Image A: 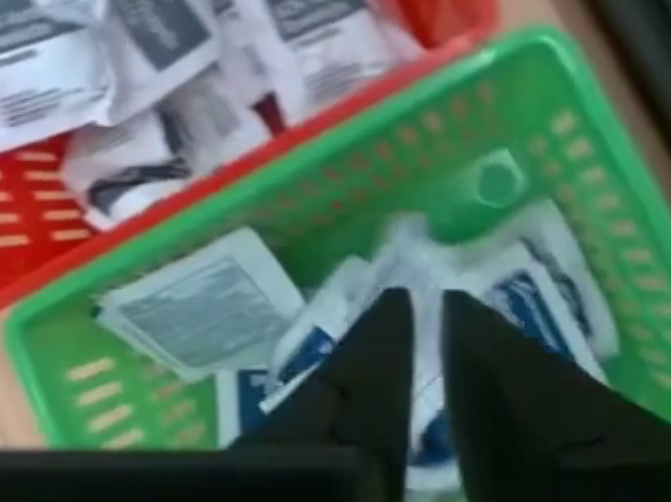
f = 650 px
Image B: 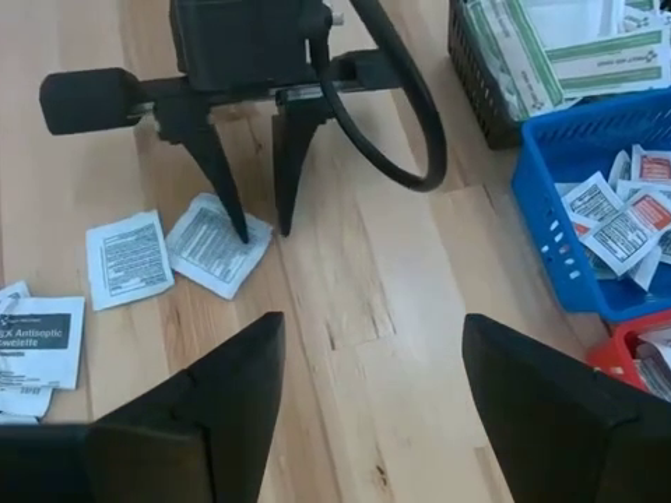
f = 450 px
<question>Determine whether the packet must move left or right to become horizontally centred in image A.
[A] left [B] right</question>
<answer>[B]</answer>
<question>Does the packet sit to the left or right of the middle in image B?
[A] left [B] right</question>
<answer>[B]</answer>
